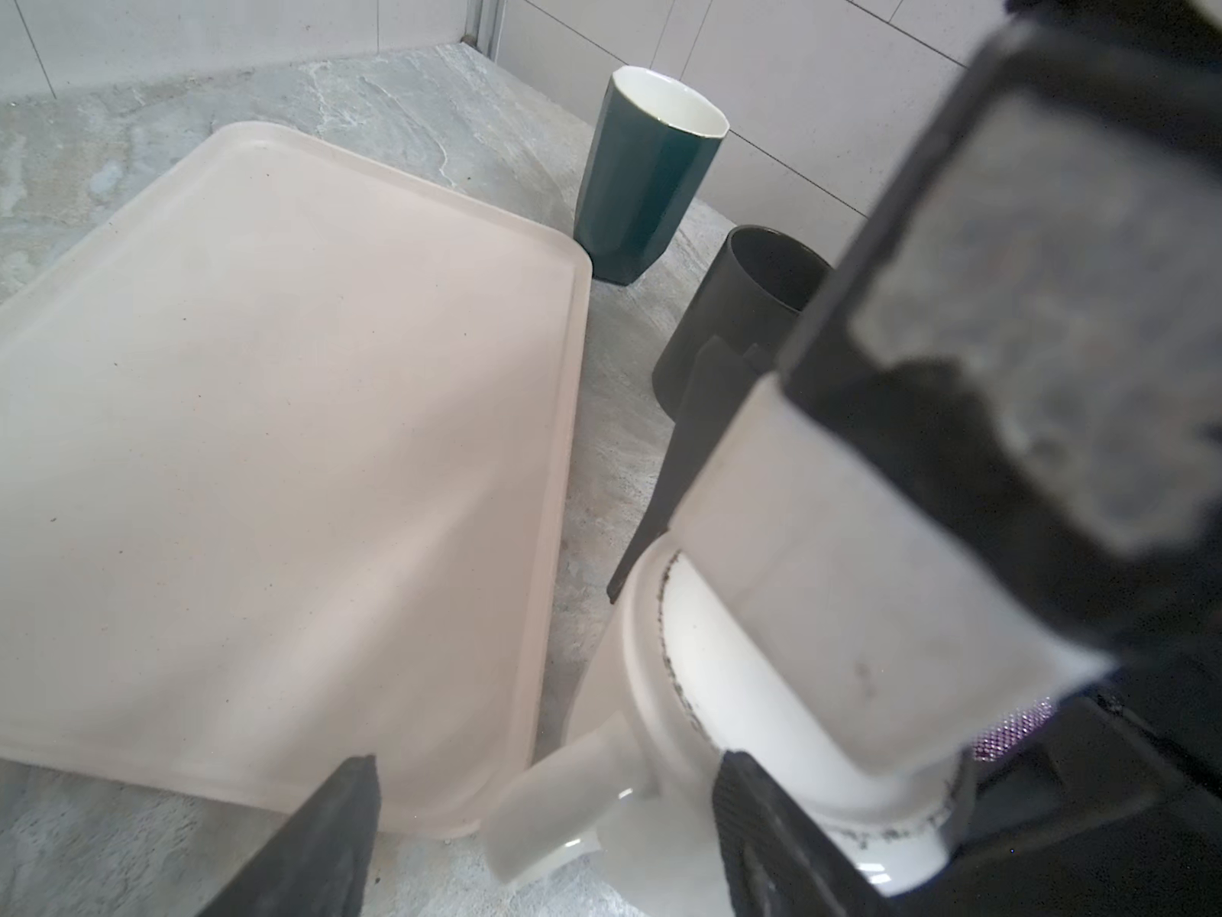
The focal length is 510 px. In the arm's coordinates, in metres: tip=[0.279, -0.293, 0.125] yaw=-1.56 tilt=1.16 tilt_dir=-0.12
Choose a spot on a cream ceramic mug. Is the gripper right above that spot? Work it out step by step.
Cream ceramic mug: at (681, 695)
Where the gripper would land: (519, 796)
Error right in the picture ≈ 0.026 m
Error up in the picture ≈ 0.013 m
Picture right, in the arm's axes = (cos(yaw), sin(yaw)) = (cos(-1.56), sin(-1.56)) = (0.011, -1.000)
Picture up, in the arm's axes = (-sin(yaw), cos(yaw)) = (1.000, 0.011)
Move = error right × picture right + error up × picture up = 0.026 × (0.011, -1.000) + 0.013 × (1.000, 0.011) = (0.013, -0.026) m
Target = tip + move = (0.279, -0.293) + (0.013, -0.026) = (0.292, -0.319) m
Length of the move = √(0.013² + (-0.026)²) = 0.029 m
Lined up (within 0.02 m)? 0.029 ≥ 0.02, so no
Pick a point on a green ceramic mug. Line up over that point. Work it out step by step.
Green ceramic mug: at (661, 128)
Where the gripper would land: (519, 796)
Error right in the picture ≈ 0.070 m
Error up in the picture ≈ 0.328 m
Picture right, in the arm's axes = (cos(yaw), sin(yaw)) = (cos(-1.56), sin(-1.56)) = (0.011, -1.000)
Picture up, in the arm's axes = (-sin(yaw), cos(yaw)) = (1.000, 0.011)
Move = error right × picture right + error up × picture up = 0.070 × (0.011, -1.000) + 0.328 × (1.000, 0.011) = (0.329, -0.066) m
Target = tip + move = (0.279, -0.293) + (0.329, -0.066) = (0.608, -0.359) m
Length of the move = √(0.329² + (-0.066)²) = 0.336 m
Lined up before moving (within 0.02 m)? 0.336 ≥ 0.02, so no
